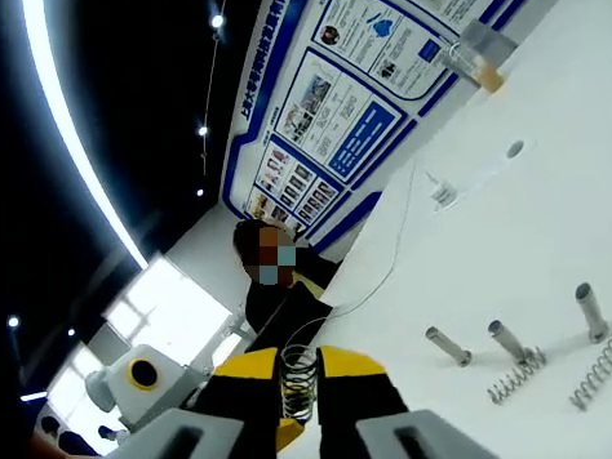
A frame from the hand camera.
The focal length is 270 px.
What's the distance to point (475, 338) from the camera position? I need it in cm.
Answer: approximately 21.2 centimeters
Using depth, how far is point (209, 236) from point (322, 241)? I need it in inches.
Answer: approximately 85.3 inches
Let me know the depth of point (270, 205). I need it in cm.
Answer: approximately 421.5 centimeters
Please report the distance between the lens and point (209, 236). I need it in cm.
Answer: approximately 488.7 centimeters
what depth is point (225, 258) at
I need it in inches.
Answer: approximately 190.3 inches
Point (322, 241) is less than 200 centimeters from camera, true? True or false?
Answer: false
